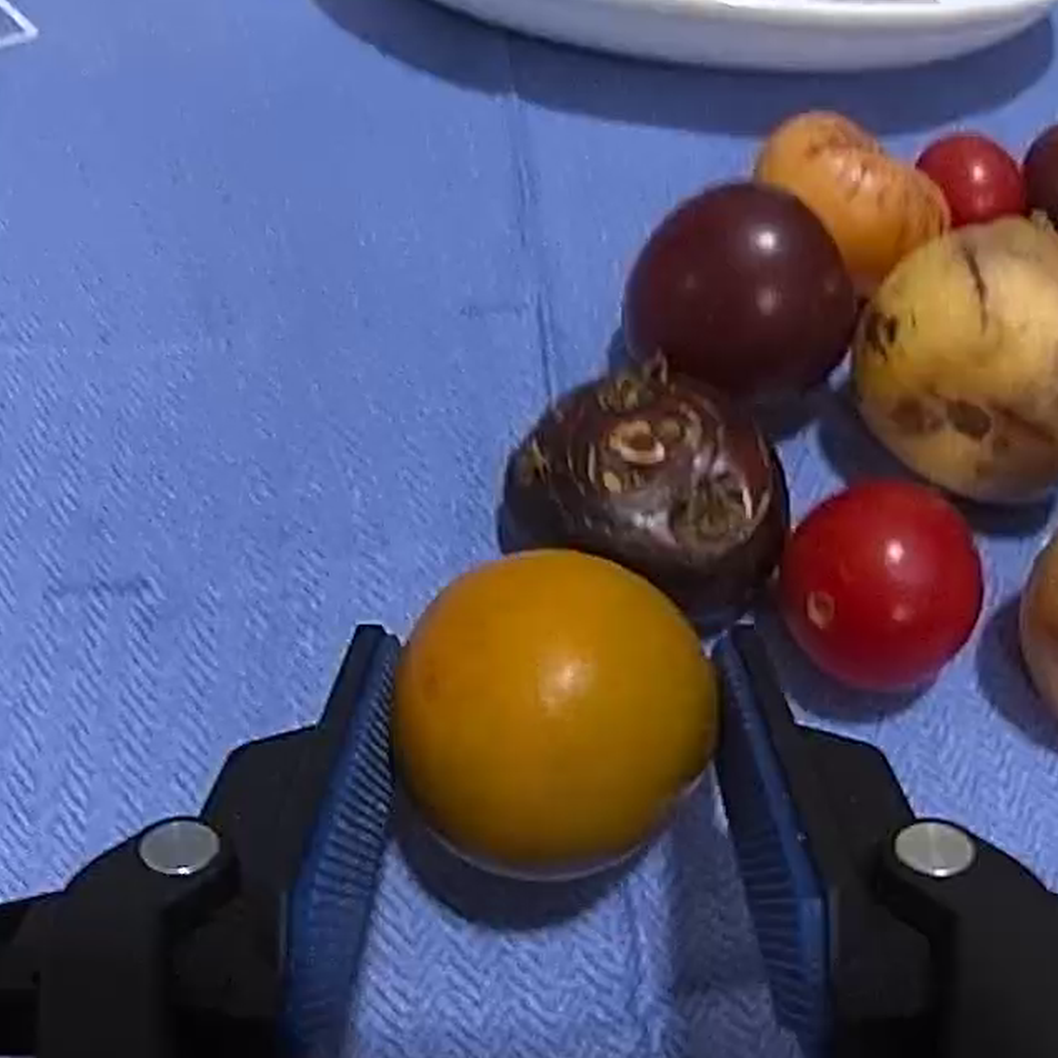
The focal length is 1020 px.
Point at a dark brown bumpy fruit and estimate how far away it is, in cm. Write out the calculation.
Pixel: (648, 484)
Opposite edges: (530, 432), (782, 535)
Apparent size = √((782 - 530)² + (535 - 432)²) = 272 px
Actual size ≈ 4.0 cm
Distance = focal length · actual size / apparent size = 1020 · 4.0 / 272 = 15.0 cm
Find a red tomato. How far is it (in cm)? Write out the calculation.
Pixel: (881, 583)
Opposite edges: (843, 684), (917, 487)
Apparent size = √((917 - 843)² + (684 - 487)²) = 210 px
Actual size ≈ 2.9 cm
Distance = focal length · actual size / apparent size = 1020 · 2.9 / 210 = 14.1 cm
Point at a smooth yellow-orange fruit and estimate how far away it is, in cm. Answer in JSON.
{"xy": [553, 711], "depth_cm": 9.5}
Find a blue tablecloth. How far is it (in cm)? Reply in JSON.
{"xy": [39, 475], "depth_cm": 16.6}
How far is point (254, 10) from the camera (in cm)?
28.6
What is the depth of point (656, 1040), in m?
0.109
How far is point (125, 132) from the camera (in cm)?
24.0
